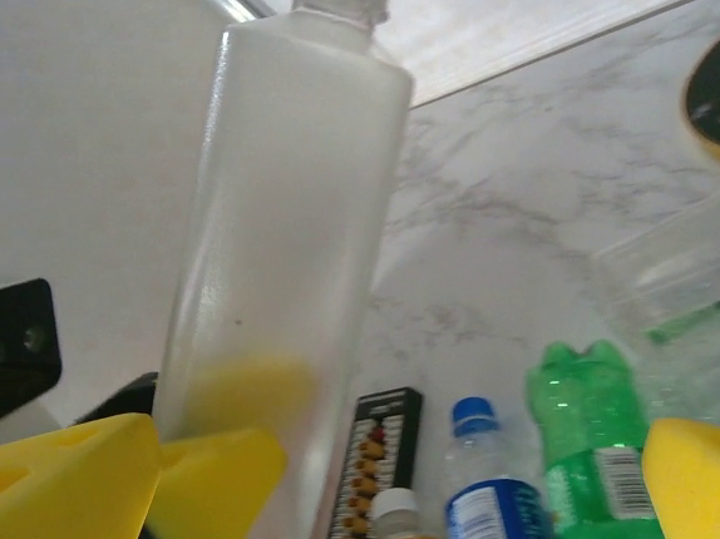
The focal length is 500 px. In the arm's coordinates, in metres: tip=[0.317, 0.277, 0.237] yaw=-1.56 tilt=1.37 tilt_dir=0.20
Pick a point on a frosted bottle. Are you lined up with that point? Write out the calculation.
Frosted bottle: at (286, 236)
Spot straight below the gripper: below the image
Offset right in the image ≈ -0.022 m
Offset up in the image ≈ 0.060 m
Image right, in the arm's axes = (cos(yaw), sin(yaw)) = (cos(-1.56), sin(-1.56)) = (0.011, -1.000)
Image up, in the arm's axes = (-sin(yaw), cos(yaw)) = (1.000, 0.011)
Move = offset right * image right + offset up * image up = -0.022 * (0.011, -1.000) + 0.060 * (1.000, 0.011) = (0.060, 0.023) m
Goal = tip + move = (0.317, 0.277) + (0.060, 0.023) = (0.377, 0.300) m
Length of the move = sqrt(0.060^2 + 0.023^2) = 0.064 m
Lined up (within 0.02 m)? 0.064 >= 0.02, so no
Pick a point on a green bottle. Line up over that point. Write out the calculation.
Green bottle: at (593, 448)
Spot straight below the gripper: below the image
Offset right in the image ≈ -0.027 m
Offset up in the image ≈ 0.069 m
Image right, in the arm's axes = (cos(yaw), sin(yaw)) = (cos(-1.56), sin(-1.56)) = (0.011, -1.000)
Image up, in the arm's axes = (-sin(yaw), cos(yaw)) = (1.000, 0.011)
Move = offset right * image right + offset up * image up = -0.027 * (0.011, -1.000) + 0.069 * (1.000, 0.011) = (0.069, 0.028) m
Goal = tip + move = (0.317, 0.277) + (0.069, 0.028) = (0.386, 0.305) m
Length of the move = sqrt(0.069^2 + 0.028^2) = 0.074 m
Lined up to begin with (within 0.02 m)? 0.074 >= 0.02, so no
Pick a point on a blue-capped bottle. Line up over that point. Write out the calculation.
Blue-capped bottle: at (494, 486)
Spot straight below the gripper: below the image
Offset right in the image ≈ -0.090 m
Offset up in the image ≈ 0.074 m
Image right, in the arm's axes = (cos(yaw), sin(yaw)) = (cos(-1.56), sin(-1.56)) = (0.011, -1.000)
Image up, in the arm's axes = (-sin(yaw), cos(yaw)) = (1.000, 0.011)
Move = offset right * image right + offset up * image up = -0.090 * (0.011, -1.000) + 0.074 * (1.000, 0.011) = (0.073, 0.091) m
Goal = tip + move = (0.317, 0.277) + (0.073, 0.091) = (0.390, 0.368) m
Length of the move = sqrt(0.073^2 + 0.091^2) = 0.117 m
Lined up to begin with (within 0.02 m)? 0.117 >= 0.02, so no
